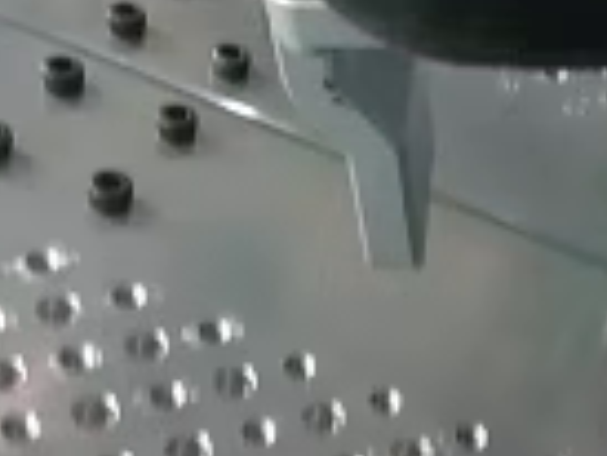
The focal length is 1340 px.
What distance is there between the spot at (x=578, y=334) and the spot at (x=6, y=55)?
A) 8 cm
B) 16 cm
=> B
What distance is there between the spot at (x=582, y=232) and the spot at (x=90, y=356)?
A) 6 cm
B) 3 cm
C) 13 cm
=> C
What distance is there between the spot at (x=188, y=59) and the spot at (x=330, y=400)?
A) 19 cm
B) 7 cm
C) 12 cm
D) 32 cm
=> C
For my depth test, please say which of the spot at (x=6, y=55) and the spot at (x=90, y=356) is the farther object.
A) the spot at (x=90, y=356)
B) the spot at (x=6, y=55)
=> B
Let me know the depth of the spot at (x=578, y=334).
A) 19 cm
B) 32 cm
=> B
Find the distance between the spot at (x=330, y=400) and the camera.
A) 59 cm
B) 29 cm
=> B
What's the camera's distance to the spot at (x=582, y=232)?
A) 34 cm
B) 55 cm
C) 13 cm
D) 21 cm
=> A
